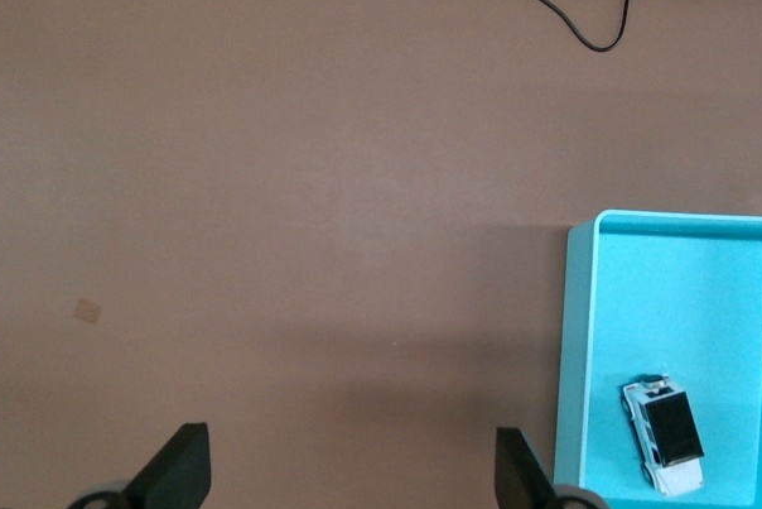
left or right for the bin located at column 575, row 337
right
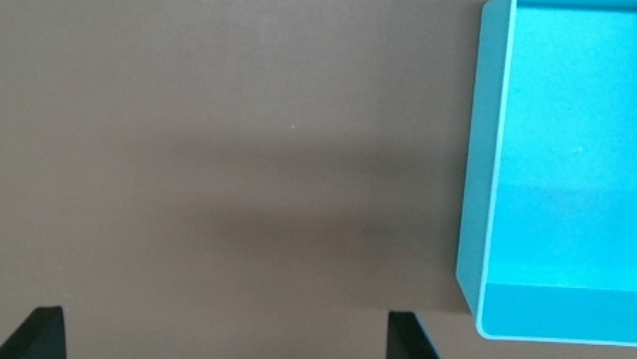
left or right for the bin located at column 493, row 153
right
